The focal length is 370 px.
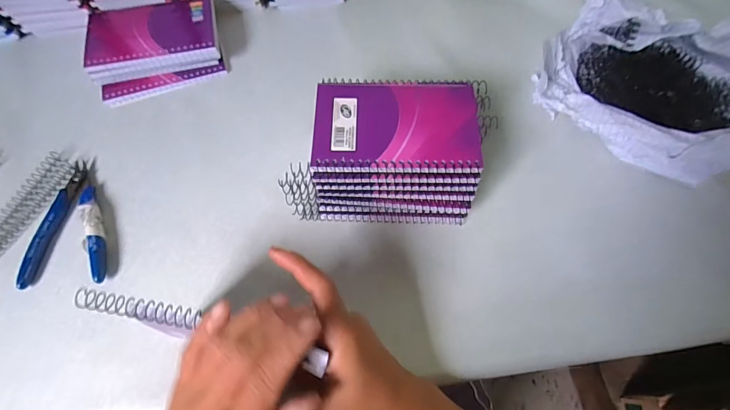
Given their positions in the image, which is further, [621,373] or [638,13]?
[621,373]

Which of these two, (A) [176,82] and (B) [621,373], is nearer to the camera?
(A) [176,82]

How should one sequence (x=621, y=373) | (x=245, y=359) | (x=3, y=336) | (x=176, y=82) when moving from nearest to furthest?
1. (x=245, y=359)
2. (x=3, y=336)
3. (x=176, y=82)
4. (x=621, y=373)

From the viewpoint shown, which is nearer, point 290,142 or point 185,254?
point 185,254

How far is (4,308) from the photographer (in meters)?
0.32

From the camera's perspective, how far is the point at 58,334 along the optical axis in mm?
306

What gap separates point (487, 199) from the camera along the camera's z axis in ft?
1.16

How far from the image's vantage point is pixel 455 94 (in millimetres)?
311

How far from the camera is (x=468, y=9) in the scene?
1.516 feet

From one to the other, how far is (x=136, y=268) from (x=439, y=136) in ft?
0.93

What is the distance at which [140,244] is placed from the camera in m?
0.34

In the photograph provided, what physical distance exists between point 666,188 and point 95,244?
20.59 inches

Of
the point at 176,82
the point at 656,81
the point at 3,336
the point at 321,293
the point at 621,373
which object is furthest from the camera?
the point at 621,373

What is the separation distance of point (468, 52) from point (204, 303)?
37.9cm

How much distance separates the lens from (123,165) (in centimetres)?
36.8

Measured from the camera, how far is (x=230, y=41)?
430 millimetres

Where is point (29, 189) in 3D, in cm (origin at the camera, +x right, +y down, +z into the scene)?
(-31.7, -1.5, 35.4)

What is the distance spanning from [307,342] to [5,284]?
0.30 meters

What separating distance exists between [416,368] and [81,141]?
0.39 metres

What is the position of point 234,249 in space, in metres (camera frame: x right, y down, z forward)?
(-0.117, 0.040, 0.336)

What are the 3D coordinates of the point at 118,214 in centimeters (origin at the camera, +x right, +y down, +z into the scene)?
(-22.8, 0.9, 34.7)

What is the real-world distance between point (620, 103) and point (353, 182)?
271mm

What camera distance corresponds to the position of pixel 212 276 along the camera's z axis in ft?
1.07
